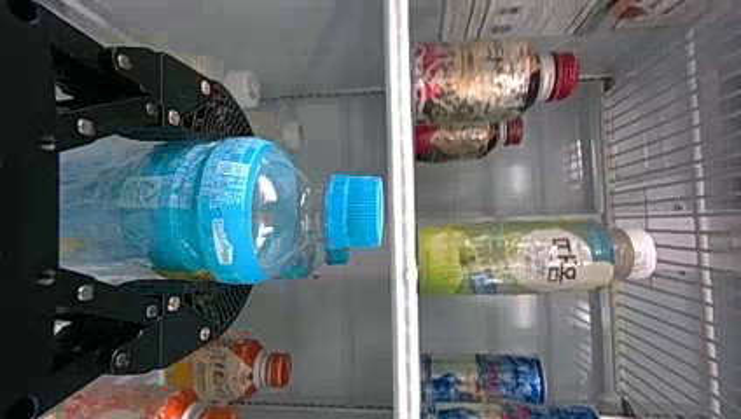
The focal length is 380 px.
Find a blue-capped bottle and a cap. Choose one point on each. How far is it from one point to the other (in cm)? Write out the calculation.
Blue-capped bottle: pixel (205, 210), depth ≈ 13.6 cm
Cap: pixel (353, 201), depth ≈ 15.7 cm
Gap across the image ≈ 5.2 cm
Depth gap = 15.7 − 13.6 = 2.1 cm
Straight-line distance = √(gap across the image² + depth gap²) = √(5.2² + 2.1²) = 5.6 cm
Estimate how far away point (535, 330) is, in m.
0.558
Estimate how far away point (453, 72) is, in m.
0.282
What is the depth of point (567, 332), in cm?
55.2
